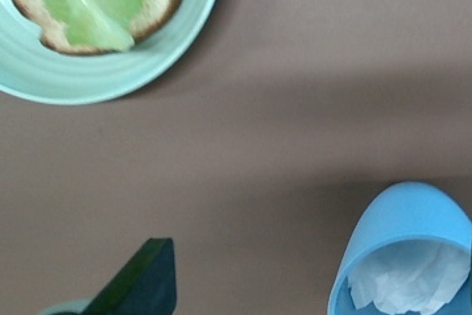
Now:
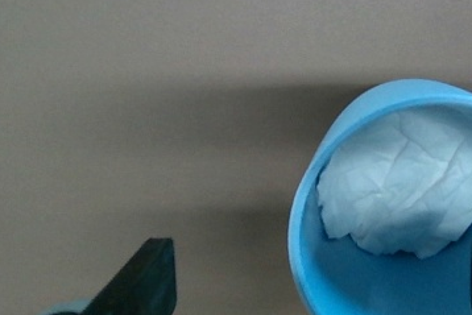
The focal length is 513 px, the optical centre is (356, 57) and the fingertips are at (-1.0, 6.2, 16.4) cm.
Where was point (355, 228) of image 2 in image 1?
[376, 297]
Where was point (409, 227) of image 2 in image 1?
[414, 294]
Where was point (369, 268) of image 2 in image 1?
out of view
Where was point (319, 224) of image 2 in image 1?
[349, 299]
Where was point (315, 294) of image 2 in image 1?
out of view
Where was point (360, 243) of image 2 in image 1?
[380, 307]
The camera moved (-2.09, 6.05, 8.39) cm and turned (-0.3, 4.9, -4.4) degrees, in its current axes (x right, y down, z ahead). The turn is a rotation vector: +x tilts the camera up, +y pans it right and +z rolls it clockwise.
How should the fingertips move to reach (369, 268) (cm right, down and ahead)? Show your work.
Match in image 1: out of view, so can't triangulate
Depth by eye: about 18.3 cm
Right of the camera = (x - centre x) * depth / focal length = (369 - 356) * 18.3 / 513 = 0.5 cm
Down from the camera = (y - centre y) * depth / focal length = (268 - 57) * 18.3 / 513 = 7.5 cm
Offset = (right, down, depth) - fingertips = (0.5, 7.5, 18.3) - (-1.0, 6.2, 16.4) = (1.5, 1.3, 1.9) cm
Between the fingers? no
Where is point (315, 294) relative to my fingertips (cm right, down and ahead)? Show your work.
Match in image 1: out of view, so can't triangulate
Depth by eye: about 14.5 cm
Right of the camera = (x - centre x) * depth / focal length = (315 - 356) * 14.5 / 513 = -1.2 cm
Down from the camera = (y - centre y) * depth / focal length = (294 - 57) * 14.5 / 513 = 6.7 cm
Offset = (right, down, depth) - fingertips = (-1.2, 6.7, 14.5) - (-1.0, 6.2, 16.4) = (-0.2, 0.5, -1.9) cm
Between the fingers? yes
